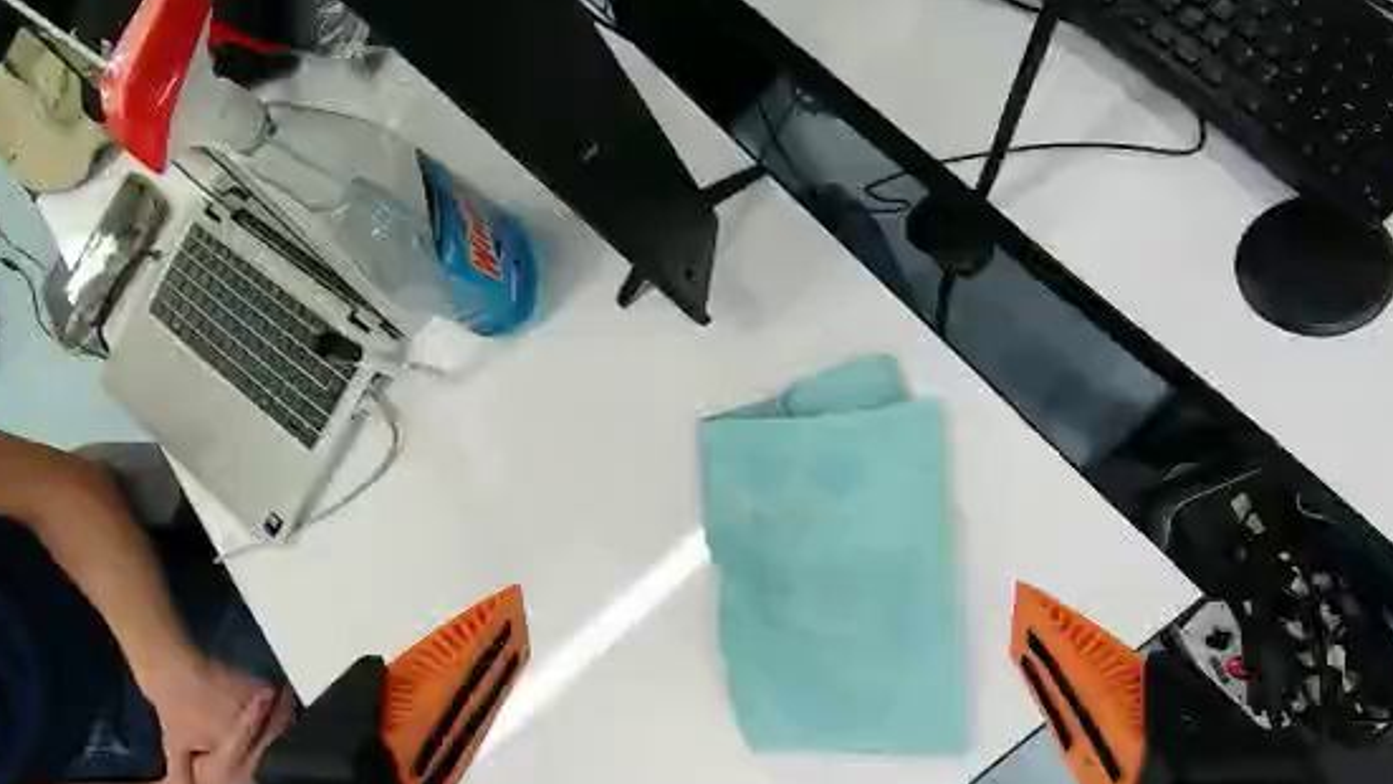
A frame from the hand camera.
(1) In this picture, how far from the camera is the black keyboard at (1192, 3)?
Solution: 0.383 meters
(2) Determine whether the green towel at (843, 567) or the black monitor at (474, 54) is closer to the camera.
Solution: the black monitor
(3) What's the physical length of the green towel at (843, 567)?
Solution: 0.262 meters
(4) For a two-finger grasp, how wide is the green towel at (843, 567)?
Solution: 0.164 meters
